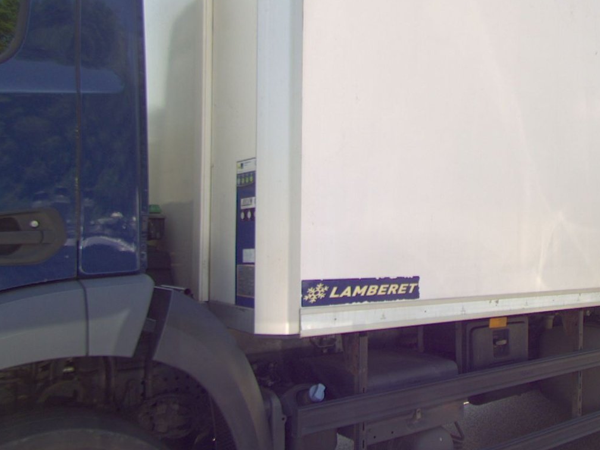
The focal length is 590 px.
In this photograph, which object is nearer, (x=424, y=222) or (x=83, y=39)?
(x=83, y=39)

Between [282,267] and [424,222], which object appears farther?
[424,222]

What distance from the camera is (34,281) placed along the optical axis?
184 cm

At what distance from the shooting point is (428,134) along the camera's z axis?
8.27ft

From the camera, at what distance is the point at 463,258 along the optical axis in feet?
8.59

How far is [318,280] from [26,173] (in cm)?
97

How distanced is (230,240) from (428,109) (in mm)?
1018

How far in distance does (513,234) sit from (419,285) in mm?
670

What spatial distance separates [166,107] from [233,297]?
810mm

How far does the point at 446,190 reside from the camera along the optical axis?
2580 mm

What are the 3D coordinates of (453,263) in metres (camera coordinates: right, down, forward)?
(0.70, 0.17, 2.59)

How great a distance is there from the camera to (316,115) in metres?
2.17

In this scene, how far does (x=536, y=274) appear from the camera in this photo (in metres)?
2.88

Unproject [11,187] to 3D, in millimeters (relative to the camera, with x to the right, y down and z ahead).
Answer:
(-801, -99, 1819)

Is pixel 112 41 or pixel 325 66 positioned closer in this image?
pixel 112 41

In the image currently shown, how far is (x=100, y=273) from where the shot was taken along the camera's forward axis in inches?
77.0

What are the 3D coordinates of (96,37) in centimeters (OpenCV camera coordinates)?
(-61, -55, 196)

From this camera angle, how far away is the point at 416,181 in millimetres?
2481

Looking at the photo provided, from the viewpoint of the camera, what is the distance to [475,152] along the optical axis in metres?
2.68

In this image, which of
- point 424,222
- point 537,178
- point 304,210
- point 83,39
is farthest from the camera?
point 537,178

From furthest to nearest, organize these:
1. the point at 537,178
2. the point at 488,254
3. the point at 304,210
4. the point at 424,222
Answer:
the point at 537,178 > the point at 488,254 > the point at 424,222 > the point at 304,210

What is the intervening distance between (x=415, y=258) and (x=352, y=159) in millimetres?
499

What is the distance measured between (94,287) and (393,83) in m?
1.35
